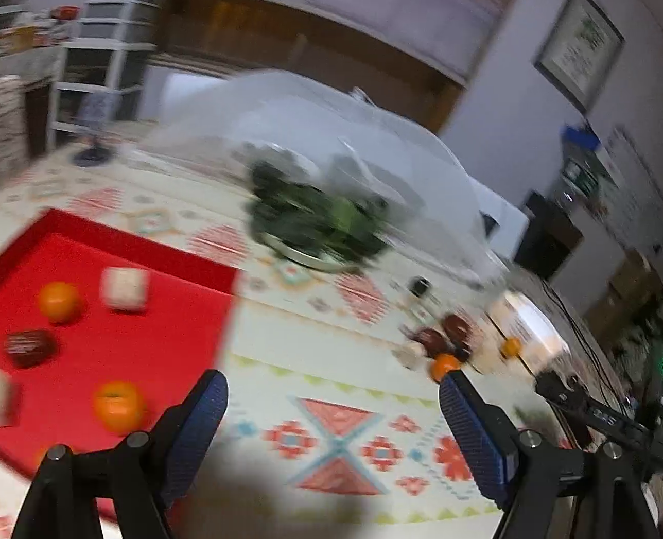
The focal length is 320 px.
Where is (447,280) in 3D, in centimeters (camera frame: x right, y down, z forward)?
(20.2, 1.8, 52.6)

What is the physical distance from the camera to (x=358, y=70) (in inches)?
50.50

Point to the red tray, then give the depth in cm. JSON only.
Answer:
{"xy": [80, 350], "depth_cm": 17.8}

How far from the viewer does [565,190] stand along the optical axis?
1.385m

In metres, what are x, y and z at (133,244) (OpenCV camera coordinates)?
(-0.186, -0.026, 0.256)

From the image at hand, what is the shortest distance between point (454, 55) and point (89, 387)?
1609 mm

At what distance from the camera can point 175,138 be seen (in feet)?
1.424

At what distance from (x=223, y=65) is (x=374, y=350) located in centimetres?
152.3

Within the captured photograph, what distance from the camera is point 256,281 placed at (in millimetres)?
330

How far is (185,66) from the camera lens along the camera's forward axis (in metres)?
1.153

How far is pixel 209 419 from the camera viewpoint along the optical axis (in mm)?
88

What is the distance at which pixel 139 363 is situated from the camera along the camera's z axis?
0.199m

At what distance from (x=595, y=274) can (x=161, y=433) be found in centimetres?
281.5

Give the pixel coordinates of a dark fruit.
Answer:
(31, 348)

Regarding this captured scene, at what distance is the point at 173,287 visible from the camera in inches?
10.62

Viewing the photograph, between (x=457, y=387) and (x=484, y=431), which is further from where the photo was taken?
(x=457, y=387)

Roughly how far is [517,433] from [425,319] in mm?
344

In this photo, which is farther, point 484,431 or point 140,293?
point 140,293
